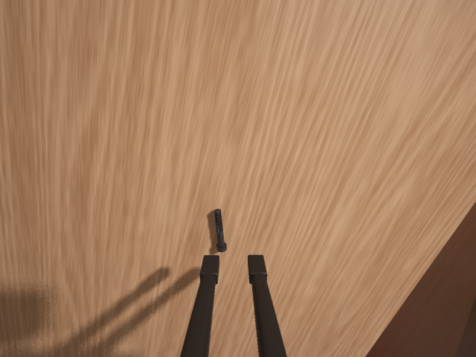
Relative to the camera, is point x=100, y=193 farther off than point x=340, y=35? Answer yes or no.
yes
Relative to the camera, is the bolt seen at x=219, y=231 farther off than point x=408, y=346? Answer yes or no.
no
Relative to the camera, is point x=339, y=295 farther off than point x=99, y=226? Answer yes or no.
yes
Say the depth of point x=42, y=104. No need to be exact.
approximately 127 mm
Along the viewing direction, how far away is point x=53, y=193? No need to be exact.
approximately 146 mm
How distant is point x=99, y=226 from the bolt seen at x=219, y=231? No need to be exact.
approximately 86 mm
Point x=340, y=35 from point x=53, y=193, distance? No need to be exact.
approximately 204 mm
